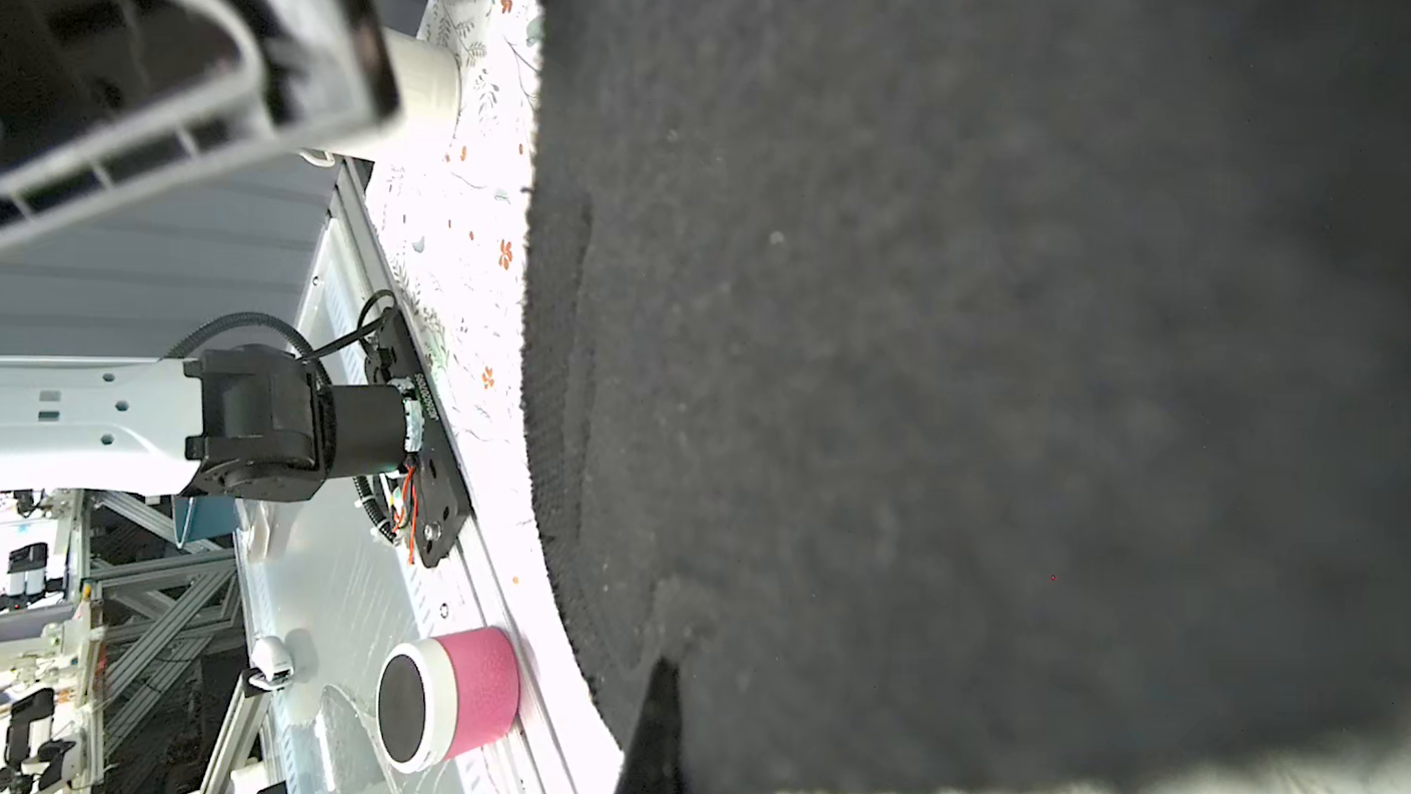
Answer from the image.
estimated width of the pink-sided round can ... 8.4 cm
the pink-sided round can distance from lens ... 37.3 cm
